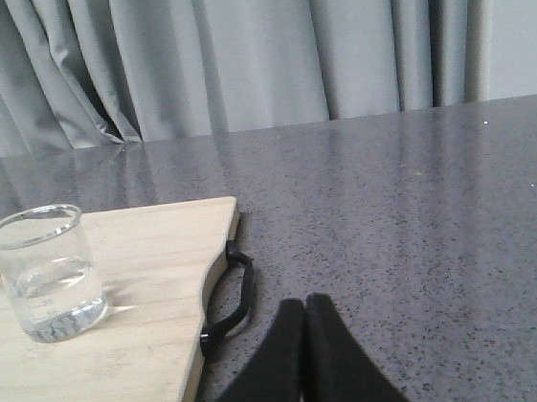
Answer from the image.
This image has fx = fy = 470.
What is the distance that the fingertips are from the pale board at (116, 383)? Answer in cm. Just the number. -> 14.1
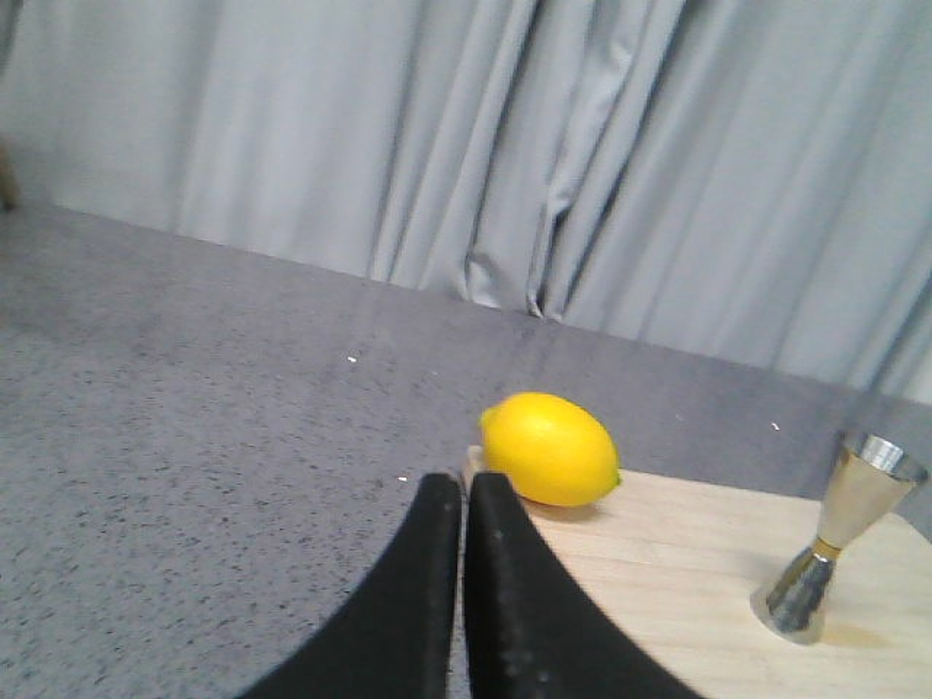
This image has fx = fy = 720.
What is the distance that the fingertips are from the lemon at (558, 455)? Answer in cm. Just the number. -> 30.5
